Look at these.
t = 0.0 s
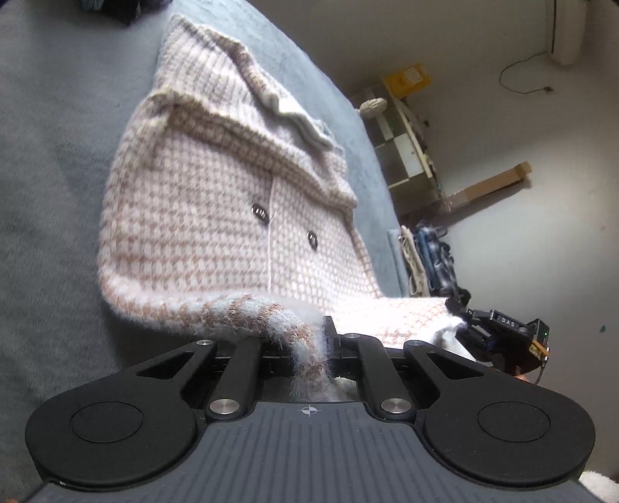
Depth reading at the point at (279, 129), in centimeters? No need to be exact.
approx. 41 centimeters
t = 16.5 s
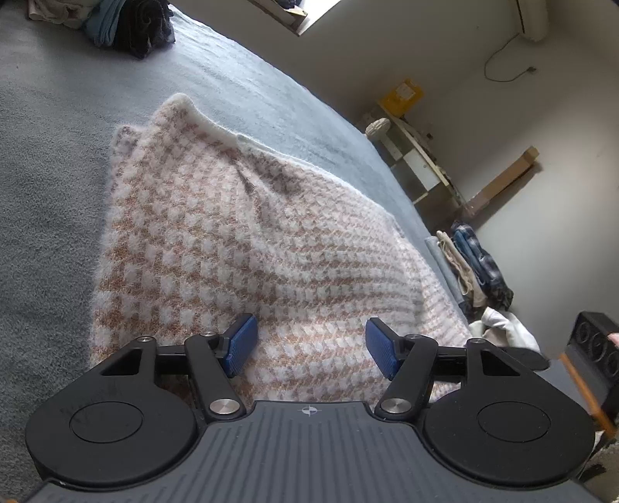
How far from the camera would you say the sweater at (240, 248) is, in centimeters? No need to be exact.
approx. 17 centimeters
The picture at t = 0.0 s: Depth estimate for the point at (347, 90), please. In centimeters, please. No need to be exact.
approx. 170 centimeters
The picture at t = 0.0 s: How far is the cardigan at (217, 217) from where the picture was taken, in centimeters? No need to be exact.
approx. 28 centimeters
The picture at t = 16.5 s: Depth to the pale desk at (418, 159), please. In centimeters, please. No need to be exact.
approx. 156 centimeters
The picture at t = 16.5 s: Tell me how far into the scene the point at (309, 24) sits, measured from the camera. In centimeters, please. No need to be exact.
approx. 122 centimeters
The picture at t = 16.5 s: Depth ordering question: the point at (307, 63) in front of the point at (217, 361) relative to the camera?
nope
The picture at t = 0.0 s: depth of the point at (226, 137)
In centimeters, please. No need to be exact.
approx. 32 centimeters
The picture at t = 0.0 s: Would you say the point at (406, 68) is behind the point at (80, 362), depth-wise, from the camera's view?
yep
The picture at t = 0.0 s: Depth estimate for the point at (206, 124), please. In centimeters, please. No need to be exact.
approx. 29 centimeters
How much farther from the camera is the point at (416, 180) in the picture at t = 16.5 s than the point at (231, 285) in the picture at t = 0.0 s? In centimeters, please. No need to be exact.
132 centimeters
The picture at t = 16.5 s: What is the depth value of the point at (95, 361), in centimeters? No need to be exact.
approx. 8 centimeters
